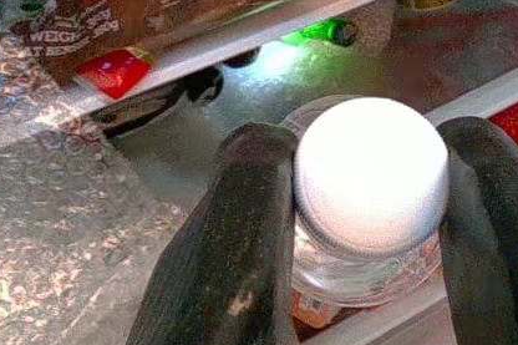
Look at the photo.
1. How wide does the white round cap measure? (Unit: cm) Reply in plain English.
Side to side, the width of the white round cap is about 2.6 cm.
2. Tell me the distance from the viewpoint to the white round cap. (Unit: cm) Reply in plain English.
From the look of it, the white round cap is 8.6 cm from the camera.
